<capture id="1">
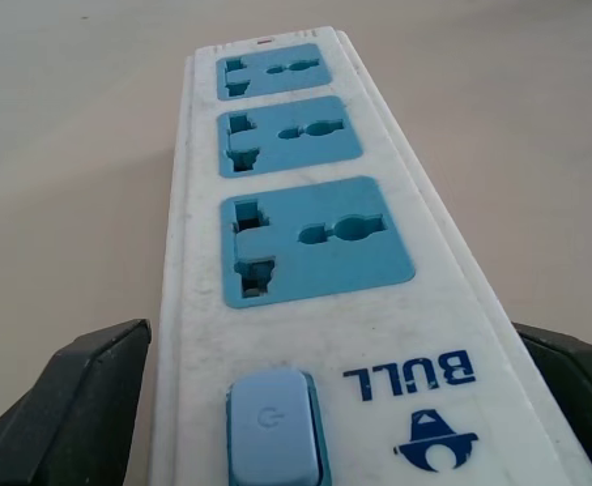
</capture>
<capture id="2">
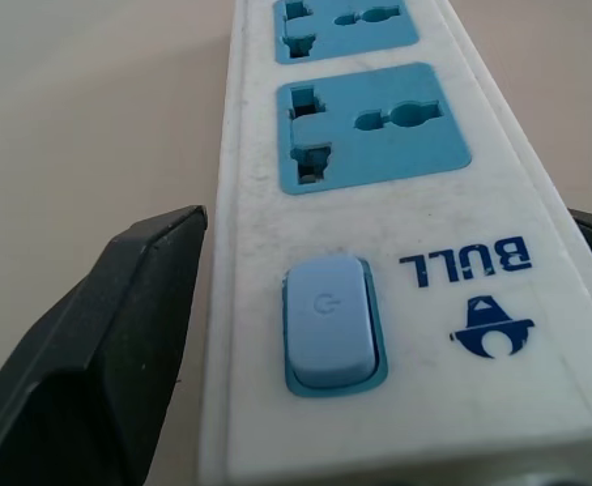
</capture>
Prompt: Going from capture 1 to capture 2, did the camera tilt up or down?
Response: down

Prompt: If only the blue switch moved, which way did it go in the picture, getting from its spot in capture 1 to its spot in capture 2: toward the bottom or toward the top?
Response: toward the top

